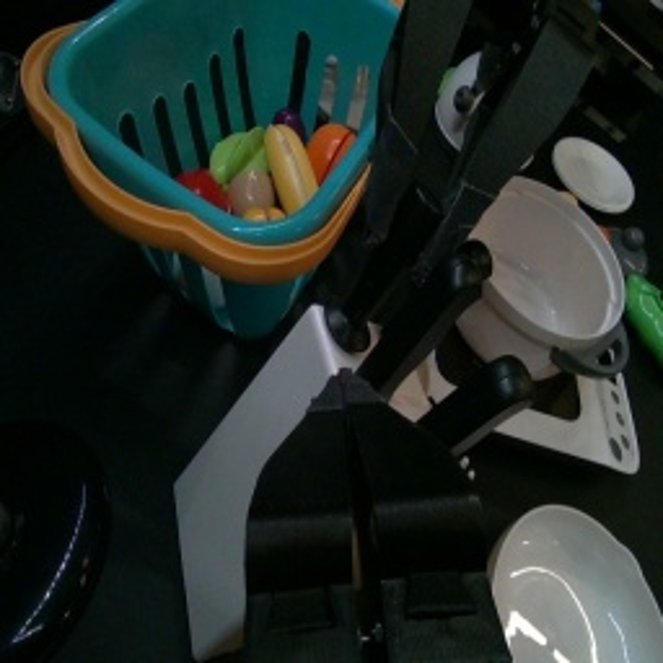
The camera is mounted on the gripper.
(1) How much farther from the viewer is the spot at <125, 102> than the spot at <91, 524>? Answer in a sentence.
Solution: Measured from the camera, the spot at <125, 102> sits behind the spot at <91, 524> by 5.8 cm.
(2) Could you figure out which of the spot at <275, 143> and the spot at <91, 638> is farther away? Answer in a sentence.
Solution: As for the spot at <275, 143> and the spot at <91, 638>, the farther away is the spot at <275, 143>.
(3) Compute the depth of the spot at <573, 622> in camera coordinates. Answer in a sentence.
Solution: Seen from the camera, the spot at <573, 622> lies at a depth of 25.7 cm.
(4) Please report the distance between the lens and the spot at <3, 376>. Answer in a sentence.
Solution: The camera sees the spot at <3, 376> at a depth of 28.5 cm.
(5) Calculate the distance from the spot at <275, 143> to the spot at <573, 622>. Answer in a sentence.
Solution: A string stretched from the spot at <275, 143> to the spot at <573, 622> would measure 35.3 cm.
(6) depth of the spot at <596, 558>
Answer in a sentence.
Solution: The spot at <596, 558> has a depth from the camera of 26.2 cm.
(7) Find the real distance, not the image one, between the spot at <596, 558> and the spot at <125, 102>. Answer in a sentence.
Solution: distance from the spot at <596, 558> to the spot at <125, 102> is roughly 40.6 cm
